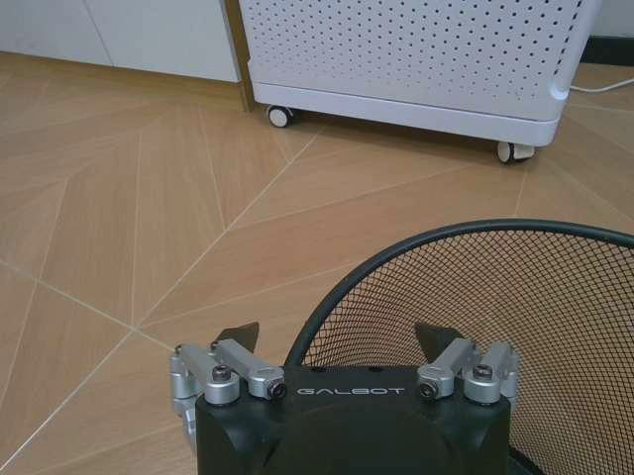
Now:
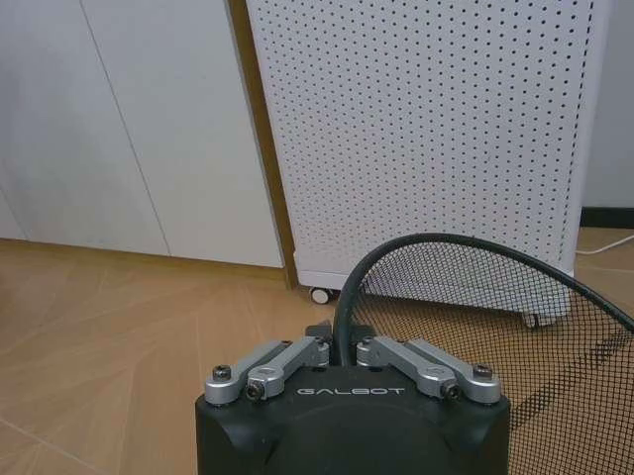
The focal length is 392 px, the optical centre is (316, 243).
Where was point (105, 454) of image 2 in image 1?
[29, 258]
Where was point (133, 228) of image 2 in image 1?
[63, 27]
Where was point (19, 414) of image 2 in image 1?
out of view
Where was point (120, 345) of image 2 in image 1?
[54, 160]
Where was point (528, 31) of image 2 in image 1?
out of view
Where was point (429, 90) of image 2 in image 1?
out of view
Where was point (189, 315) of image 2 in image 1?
[133, 133]
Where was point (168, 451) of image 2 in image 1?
[95, 258]
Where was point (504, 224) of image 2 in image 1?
[497, 20]
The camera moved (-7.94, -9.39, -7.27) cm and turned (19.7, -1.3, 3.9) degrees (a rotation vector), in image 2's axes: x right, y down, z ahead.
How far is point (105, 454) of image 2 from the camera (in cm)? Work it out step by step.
Match in image 1: (29, 258)
Lens distortion: small
Corrected for the turn = (29, 258) rotated by (-19.7, 1.3, -3.9) degrees = (25, 420)
Shift in x = 25 − 105 = -80 px
Pixels from centre = 25 − 316 = -291 px
Depth = (focal length × move right − pixels from centre × move ahead) ÷ shift = (392 × (-7.94) − (-291) × (-7.27)) ÷ (-80) = (-3112.48 − 2115.57) ÷ (-80) = -5228.05 ÷ (-80) = 65.4 cm
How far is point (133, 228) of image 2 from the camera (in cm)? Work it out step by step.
Match in image 1: (63, 27)
Lens distortion: small
Corrected for the turn = (63, 27) rotated by (-19.7, 1.3, -3.9) degrees = (93, 196)
Shift in x = 93 − 133 = -40 px
Pixels from centre = 93 − 316 = -223 px
Depth = (focal length × move right − pixels from centre × move ahead) ÷ shift = (392 × (-7.94) − (-223) × (-7.27)) ÷ (-40) = (-3112.48 − 1621.21) ÷ (-40) = -4733.69 ÷ (-40) = 118.3 cm
